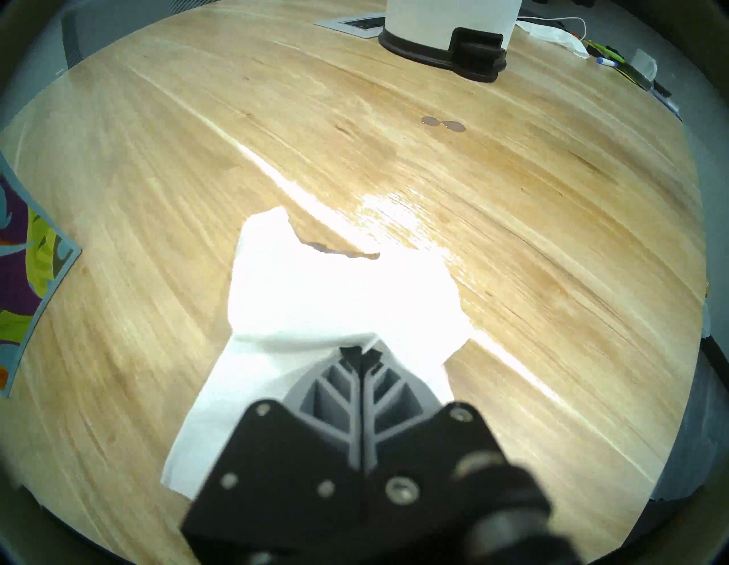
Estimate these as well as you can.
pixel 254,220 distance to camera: 0.16 m
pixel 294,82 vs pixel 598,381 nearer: Pixel 598,381
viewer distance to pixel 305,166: 0.19 m
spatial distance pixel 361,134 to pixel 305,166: 0.06 m
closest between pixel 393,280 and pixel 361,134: Pixel 393,280
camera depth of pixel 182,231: 0.15 m
